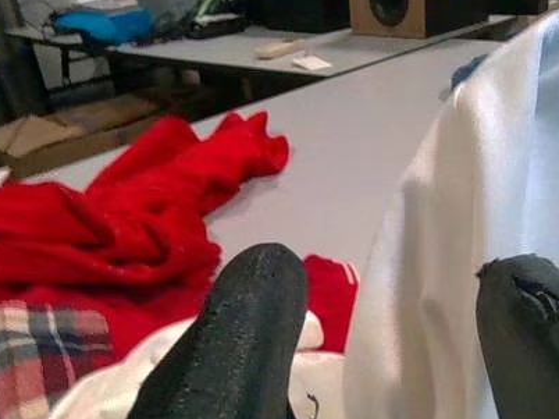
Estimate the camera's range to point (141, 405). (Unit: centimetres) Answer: About 6.6 cm.
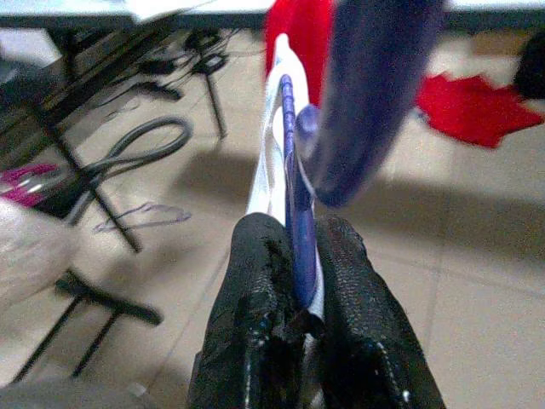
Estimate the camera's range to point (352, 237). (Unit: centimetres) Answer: About 7.5 cm.
